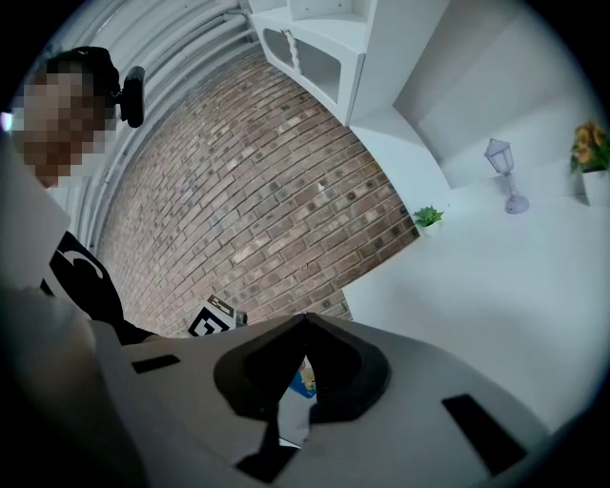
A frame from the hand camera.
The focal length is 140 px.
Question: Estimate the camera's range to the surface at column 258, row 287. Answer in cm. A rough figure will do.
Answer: 66 cm

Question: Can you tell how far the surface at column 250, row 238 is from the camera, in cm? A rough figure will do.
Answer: 65 cm

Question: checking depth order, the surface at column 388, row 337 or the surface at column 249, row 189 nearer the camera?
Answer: The surface at column 388, row 337

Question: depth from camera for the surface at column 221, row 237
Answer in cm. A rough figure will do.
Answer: 66 cm

